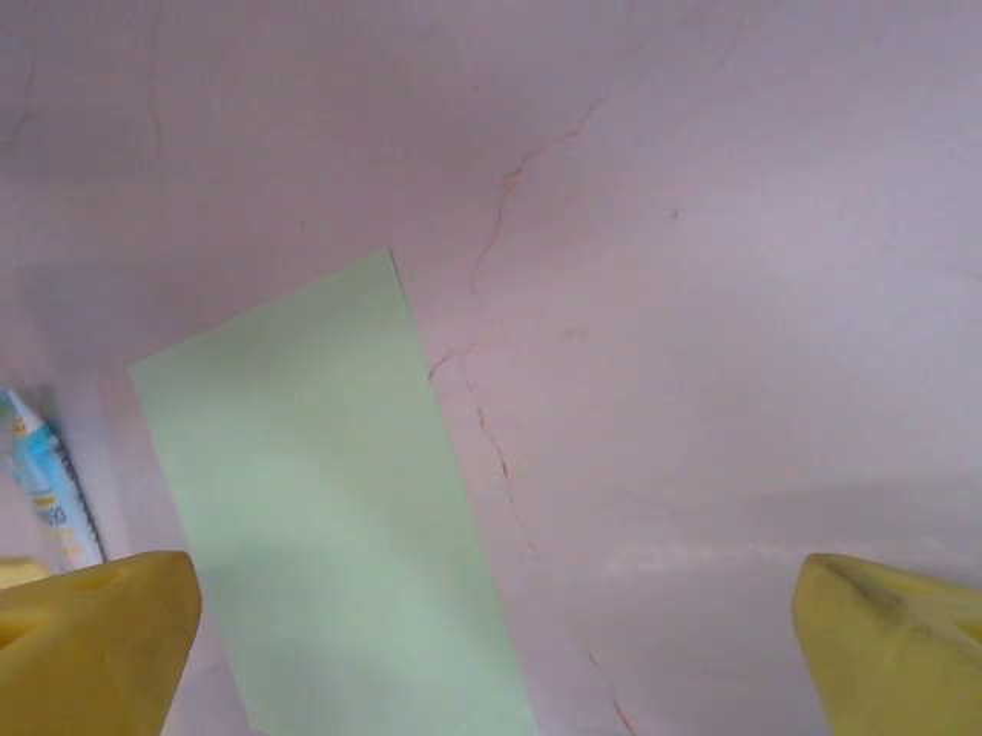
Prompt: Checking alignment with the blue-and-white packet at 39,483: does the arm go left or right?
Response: Left.

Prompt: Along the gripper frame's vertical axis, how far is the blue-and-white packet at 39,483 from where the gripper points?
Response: Down: 15.3 centimetres.

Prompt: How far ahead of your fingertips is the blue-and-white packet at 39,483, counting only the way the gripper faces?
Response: 22.0 centimetres.

